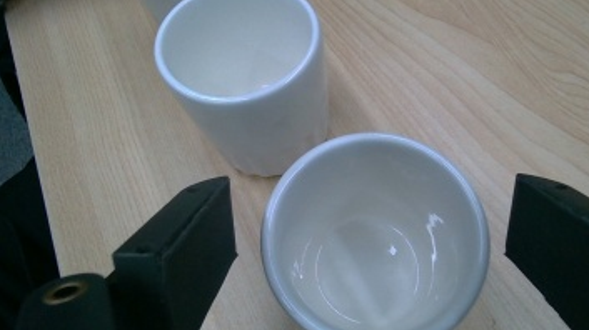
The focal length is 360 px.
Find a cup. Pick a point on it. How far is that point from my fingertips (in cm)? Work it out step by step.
Where the fingertips would meet: at (368, 190), depth ~ 11.2 cm
Cup: at (237, 47), depth ~ 16.9 cm
Forward = object depth - fingertip depth = 16.9 - 11.2 = 5.7 cm
Right of the fingertips ~ -5.6 cm
Down from the fingertips ~ -6.4 cm
Straight-line distance = sqrt(forward**2 + right**2 + down**2) = sqrt(5.7**2 + (-5.6)**2 + (-6.4)**2) = 10.2 cm
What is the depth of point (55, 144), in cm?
19.6
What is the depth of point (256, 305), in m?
0.158
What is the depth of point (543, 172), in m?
0.181
